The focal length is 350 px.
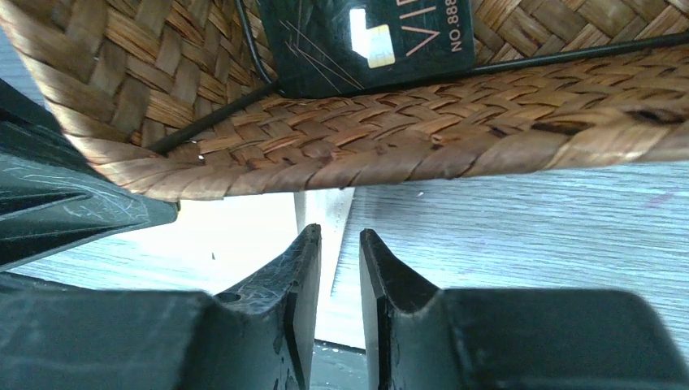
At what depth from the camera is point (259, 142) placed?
0.084m

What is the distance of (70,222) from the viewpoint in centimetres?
14.7

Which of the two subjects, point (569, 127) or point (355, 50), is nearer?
point (569, 127)

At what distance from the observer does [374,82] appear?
0.360 feet

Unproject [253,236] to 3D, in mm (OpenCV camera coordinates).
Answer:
(-48, 21, 183)

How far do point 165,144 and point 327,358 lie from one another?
18.1cm

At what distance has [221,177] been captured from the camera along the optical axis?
0.066m

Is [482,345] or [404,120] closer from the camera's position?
[482,345]

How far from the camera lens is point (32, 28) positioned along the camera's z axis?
0.063 metres

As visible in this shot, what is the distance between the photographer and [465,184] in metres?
0.134

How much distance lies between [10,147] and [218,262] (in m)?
0.109

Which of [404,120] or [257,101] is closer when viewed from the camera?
[404,120]

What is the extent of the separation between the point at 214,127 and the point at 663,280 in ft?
0.547

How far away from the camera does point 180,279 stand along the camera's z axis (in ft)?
0.730

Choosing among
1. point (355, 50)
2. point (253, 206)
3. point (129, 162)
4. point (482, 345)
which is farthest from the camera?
point (253, 206)

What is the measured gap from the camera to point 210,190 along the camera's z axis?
0.065 metres

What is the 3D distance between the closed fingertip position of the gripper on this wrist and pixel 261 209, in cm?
4.6

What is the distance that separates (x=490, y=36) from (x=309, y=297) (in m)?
0.100

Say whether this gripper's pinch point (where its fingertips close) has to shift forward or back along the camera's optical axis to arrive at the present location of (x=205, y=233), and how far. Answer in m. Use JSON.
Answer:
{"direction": "forward", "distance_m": 0.044}

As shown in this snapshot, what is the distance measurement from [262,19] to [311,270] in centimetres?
8.7

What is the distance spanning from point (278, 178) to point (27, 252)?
14.5 cm

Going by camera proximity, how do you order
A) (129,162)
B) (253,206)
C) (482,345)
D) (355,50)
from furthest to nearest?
(253,206) → (355,50) → (129,162) → (482,345)

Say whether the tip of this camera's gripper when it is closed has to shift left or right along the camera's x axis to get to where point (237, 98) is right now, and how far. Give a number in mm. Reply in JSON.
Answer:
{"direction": "left", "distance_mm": 32}

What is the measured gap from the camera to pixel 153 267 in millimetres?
226

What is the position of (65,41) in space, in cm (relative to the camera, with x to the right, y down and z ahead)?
(-5.4, -3.0, 6.7)

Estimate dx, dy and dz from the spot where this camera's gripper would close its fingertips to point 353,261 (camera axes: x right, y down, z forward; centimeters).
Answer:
(0.7, 1.5, 2.1)

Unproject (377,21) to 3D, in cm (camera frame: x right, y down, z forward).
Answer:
(0.9, -5.0, 10.0)
